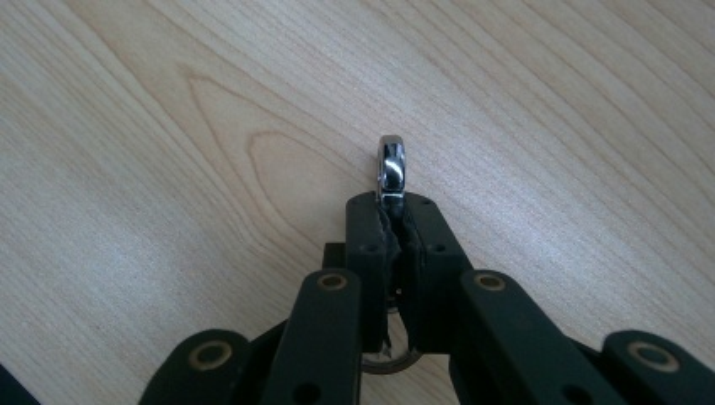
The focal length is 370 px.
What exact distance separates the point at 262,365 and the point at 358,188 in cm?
6.3

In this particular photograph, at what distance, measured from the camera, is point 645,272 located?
4.48 inches

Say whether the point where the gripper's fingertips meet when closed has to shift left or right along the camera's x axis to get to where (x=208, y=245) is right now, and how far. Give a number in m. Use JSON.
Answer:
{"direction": "left", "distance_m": 0.054}

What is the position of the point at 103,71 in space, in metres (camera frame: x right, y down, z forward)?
(-0.080, -0.041, 0.115)

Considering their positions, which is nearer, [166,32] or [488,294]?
[488,294]

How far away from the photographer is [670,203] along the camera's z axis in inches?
4.56

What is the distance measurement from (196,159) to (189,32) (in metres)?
0.041

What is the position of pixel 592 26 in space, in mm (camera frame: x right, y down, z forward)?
(78, -58, 120)

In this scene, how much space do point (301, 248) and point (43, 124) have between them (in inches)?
3.52

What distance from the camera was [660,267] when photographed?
4.49 inches

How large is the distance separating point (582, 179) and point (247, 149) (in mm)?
106

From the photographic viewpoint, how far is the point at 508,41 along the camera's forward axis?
0.119 metres

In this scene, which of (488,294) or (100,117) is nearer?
(488,294)

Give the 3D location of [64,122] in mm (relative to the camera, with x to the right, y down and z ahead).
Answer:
(-91, -25, 113)

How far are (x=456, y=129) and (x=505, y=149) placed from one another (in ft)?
0.055

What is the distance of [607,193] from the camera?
0.116 m

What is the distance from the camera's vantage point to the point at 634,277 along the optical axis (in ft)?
0.373

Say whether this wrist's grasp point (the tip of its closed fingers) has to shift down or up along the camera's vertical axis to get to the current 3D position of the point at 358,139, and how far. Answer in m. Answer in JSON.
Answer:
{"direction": "up", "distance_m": 0.026}

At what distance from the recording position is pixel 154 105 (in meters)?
0.114

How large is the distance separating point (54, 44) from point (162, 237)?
7.1 cm

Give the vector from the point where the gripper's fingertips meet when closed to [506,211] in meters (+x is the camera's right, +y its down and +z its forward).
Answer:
(0.038, -0.004, 0.002)

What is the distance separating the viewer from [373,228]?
0.082 m

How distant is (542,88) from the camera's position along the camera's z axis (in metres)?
0.118

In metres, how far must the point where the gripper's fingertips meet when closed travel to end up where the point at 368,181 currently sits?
0.014
